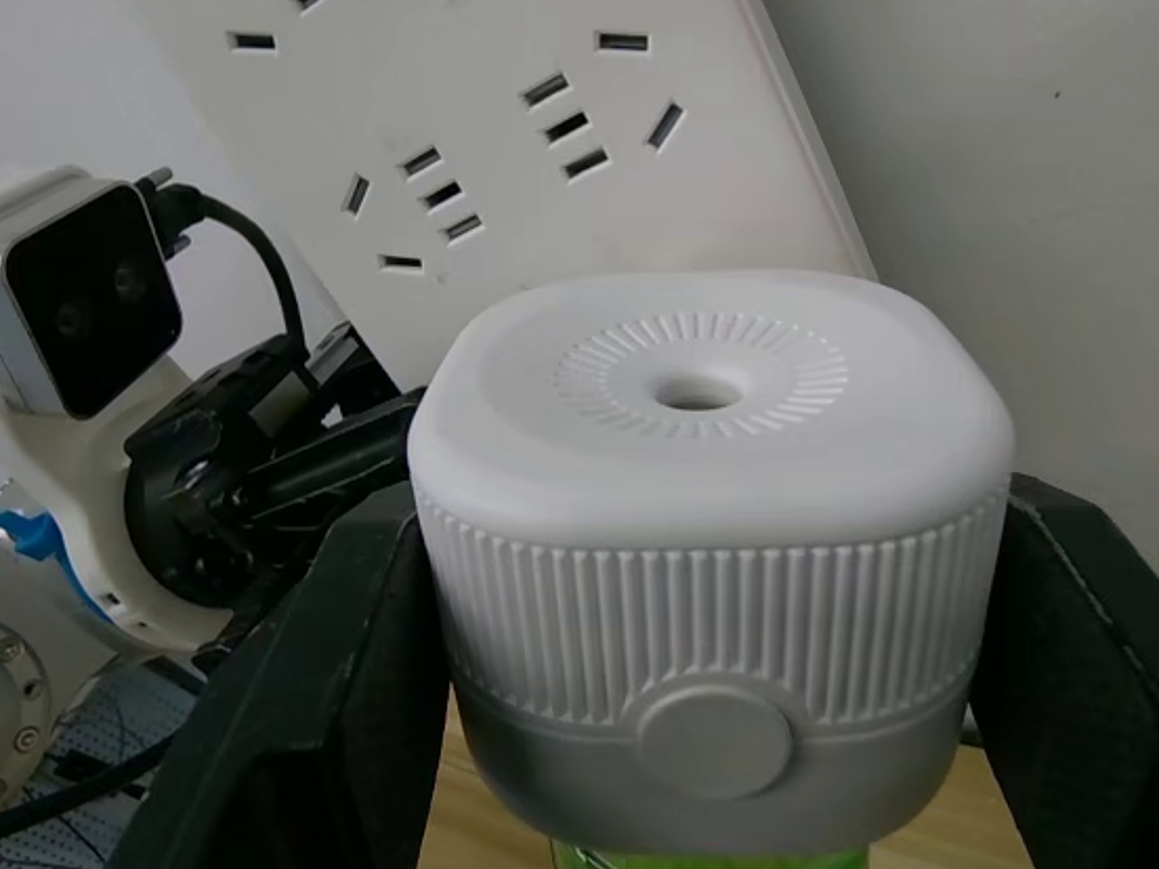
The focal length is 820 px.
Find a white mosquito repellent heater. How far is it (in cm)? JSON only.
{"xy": [710, 511], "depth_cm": 6.3}
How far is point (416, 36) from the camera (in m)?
0.122
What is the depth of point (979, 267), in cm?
18.4
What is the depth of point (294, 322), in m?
0.223
